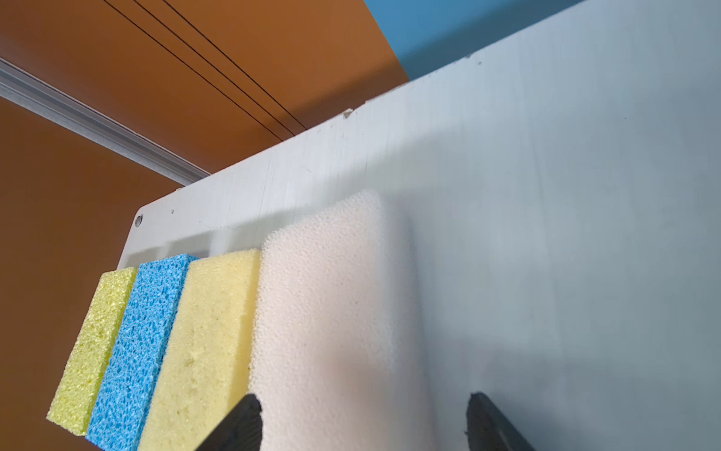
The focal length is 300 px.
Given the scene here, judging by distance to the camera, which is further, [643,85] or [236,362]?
[236,362]

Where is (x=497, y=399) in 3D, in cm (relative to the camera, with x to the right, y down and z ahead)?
(4.4, 5.3, 9.7)

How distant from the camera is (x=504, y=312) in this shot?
10.5cm

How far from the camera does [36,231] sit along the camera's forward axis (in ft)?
1.82

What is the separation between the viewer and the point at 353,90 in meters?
0.41

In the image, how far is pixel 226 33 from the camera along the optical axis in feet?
1.21

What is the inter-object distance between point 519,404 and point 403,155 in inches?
4.30

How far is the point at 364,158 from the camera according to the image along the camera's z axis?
0.17 meters

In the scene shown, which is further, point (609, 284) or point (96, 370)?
point (96, 370)

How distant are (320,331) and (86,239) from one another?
720 millimetres

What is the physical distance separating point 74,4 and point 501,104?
1.665ft

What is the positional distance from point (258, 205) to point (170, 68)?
357 mm

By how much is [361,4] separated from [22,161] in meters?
0.65

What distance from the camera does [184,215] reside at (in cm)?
28.0

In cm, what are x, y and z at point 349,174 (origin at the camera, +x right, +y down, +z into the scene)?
(-0.6, -2.7, 17.4)

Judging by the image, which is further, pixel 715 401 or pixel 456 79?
pixel 456 79

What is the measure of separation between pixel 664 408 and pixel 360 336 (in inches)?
3.35

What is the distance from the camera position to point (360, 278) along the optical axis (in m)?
0.12

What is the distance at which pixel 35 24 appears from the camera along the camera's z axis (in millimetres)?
419

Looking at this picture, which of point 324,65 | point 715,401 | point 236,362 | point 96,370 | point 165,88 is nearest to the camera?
point 715,401

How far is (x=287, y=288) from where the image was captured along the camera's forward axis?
0.458 feet

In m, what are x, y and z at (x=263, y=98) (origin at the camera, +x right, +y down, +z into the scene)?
(-0.144, -0.177, 0.461)

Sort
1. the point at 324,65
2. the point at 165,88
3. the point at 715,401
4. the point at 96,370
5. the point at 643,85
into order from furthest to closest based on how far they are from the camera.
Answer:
the point at 165,88 → the point at 324,65 → the point at 96,370 → the point at 643,85 → the point at 715,401
